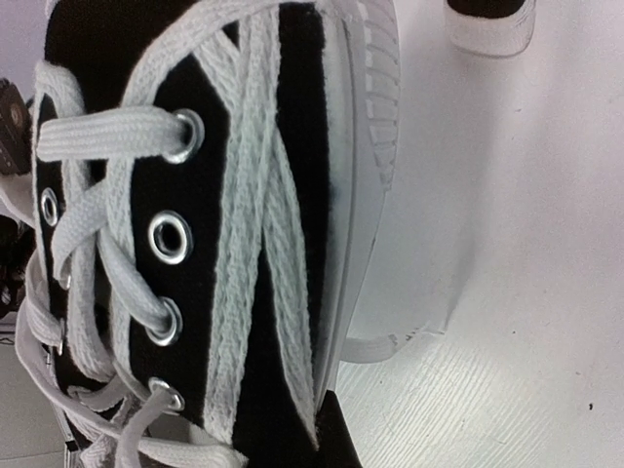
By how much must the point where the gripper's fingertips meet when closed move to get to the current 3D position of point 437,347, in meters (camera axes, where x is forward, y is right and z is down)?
(0.130, 0.094, 0.031)

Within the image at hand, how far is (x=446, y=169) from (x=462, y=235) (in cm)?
5.2

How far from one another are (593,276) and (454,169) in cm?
13.0

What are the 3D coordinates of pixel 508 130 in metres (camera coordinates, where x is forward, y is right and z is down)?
(0.212, 0.152, -0.078)

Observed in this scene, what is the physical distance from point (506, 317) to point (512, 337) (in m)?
0.015

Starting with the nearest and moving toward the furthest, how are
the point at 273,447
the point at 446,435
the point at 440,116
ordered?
the point at 273,447
the point at 446,435
the point at 440,116

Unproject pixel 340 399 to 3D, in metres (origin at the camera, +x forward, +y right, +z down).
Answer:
(0.259, 0.030, 0.138)

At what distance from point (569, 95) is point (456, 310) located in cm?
18.9

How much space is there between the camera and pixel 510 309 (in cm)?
19.9

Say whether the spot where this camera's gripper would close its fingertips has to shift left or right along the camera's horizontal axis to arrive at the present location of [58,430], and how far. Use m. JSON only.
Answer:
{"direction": "left", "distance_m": 1.183}

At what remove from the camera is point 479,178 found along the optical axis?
222 mm

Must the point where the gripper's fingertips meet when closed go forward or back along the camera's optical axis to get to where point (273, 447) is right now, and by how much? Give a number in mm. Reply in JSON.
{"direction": "back", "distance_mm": 30}

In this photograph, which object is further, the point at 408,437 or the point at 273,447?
the point at 408,437

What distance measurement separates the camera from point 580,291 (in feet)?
0.564

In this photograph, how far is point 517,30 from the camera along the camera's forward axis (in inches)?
7.19

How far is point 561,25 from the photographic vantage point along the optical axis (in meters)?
0.186

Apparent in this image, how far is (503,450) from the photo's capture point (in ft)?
0.593

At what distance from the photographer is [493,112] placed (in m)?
0.219

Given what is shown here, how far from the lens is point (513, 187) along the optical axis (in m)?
0.208

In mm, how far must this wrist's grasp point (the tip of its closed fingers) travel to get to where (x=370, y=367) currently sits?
172

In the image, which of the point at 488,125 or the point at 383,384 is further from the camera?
the point at 383,384

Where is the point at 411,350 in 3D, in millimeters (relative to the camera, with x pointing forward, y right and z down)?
(234, 80, 87)

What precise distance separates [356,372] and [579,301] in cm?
17.9

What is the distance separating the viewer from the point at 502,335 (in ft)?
0.653

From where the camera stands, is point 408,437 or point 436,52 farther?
point 436,52

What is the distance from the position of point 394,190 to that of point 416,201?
2.1 centimetres

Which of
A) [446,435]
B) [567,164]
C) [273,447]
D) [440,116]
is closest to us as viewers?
[273,447]
